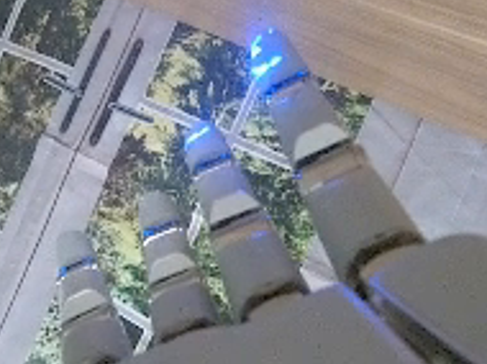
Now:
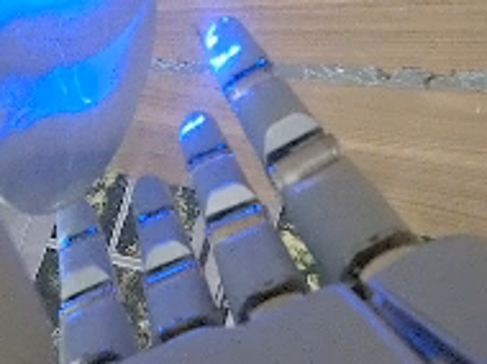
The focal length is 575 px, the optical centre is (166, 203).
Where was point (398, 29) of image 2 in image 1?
out of view
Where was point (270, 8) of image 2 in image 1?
out of view
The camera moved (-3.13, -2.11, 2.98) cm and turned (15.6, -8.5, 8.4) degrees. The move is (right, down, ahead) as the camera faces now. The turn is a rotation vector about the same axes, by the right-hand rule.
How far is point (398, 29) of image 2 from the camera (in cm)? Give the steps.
Same point in image 1: out of view, so can't triangulate
Estimated depth ≈ 29.0 cm
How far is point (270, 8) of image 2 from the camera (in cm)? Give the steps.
Same point in image 1: out of view, so can't triangulate
Estimated depth ≈ 31.4 cm
